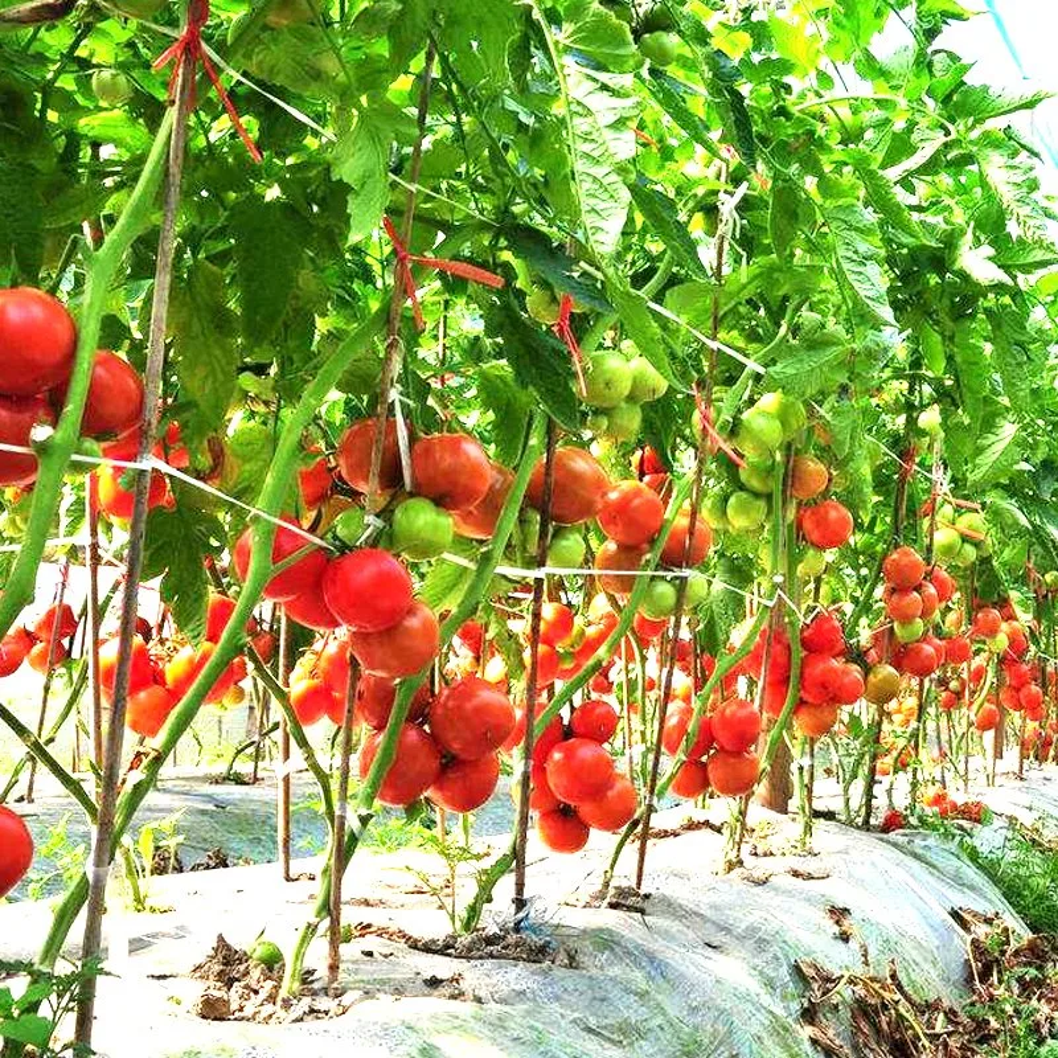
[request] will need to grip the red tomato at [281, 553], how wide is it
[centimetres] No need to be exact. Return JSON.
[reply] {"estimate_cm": 7}
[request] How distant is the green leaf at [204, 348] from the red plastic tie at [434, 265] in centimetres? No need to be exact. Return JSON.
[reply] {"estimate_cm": 20}
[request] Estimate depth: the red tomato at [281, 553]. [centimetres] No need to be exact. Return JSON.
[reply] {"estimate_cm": 151}
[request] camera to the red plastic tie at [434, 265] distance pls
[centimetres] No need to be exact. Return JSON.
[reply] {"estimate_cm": 150}
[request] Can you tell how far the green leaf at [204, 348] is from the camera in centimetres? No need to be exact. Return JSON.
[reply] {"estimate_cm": 153}
